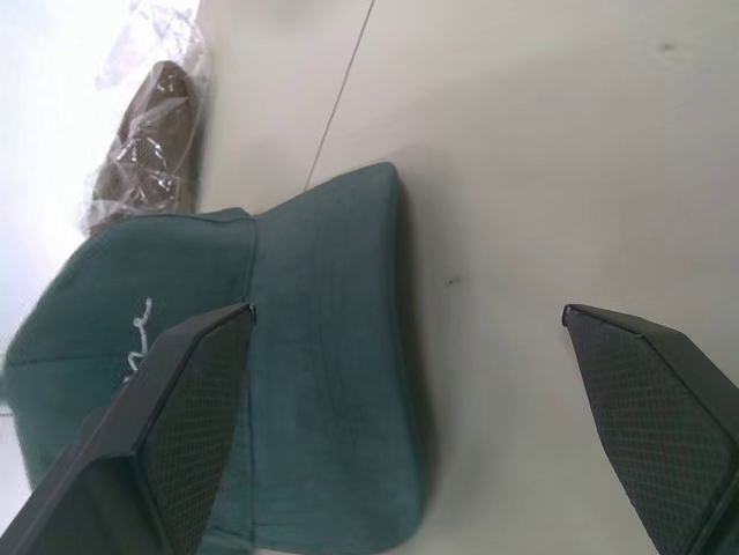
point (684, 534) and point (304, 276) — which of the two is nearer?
point (684, 534)

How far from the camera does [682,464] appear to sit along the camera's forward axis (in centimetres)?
6.4

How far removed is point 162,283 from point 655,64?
19.3cm

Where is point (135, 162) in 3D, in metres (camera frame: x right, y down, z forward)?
(-0.177, -0.088, 0.344)

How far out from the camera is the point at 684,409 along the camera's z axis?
64 millimetres

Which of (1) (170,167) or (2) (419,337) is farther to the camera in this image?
(1) (170,167)

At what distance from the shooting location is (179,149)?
34.5 cm

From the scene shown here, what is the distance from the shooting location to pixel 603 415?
0.283ft

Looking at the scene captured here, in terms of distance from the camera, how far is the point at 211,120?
369 mm

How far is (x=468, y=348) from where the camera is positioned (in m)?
0.146

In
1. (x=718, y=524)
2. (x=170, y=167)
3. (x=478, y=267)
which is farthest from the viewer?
(x=170, y=167)

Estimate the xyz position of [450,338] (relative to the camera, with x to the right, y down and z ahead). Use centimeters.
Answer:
(2.7, 1.9, 15.2)

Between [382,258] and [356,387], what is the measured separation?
0.137 ft

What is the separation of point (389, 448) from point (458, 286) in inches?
2.20

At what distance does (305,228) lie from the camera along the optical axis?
0.609 feet

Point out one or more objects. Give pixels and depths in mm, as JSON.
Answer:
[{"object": "brim", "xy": [330, 382], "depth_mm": 150}]

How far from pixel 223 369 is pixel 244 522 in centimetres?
12.6

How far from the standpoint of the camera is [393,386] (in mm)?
136
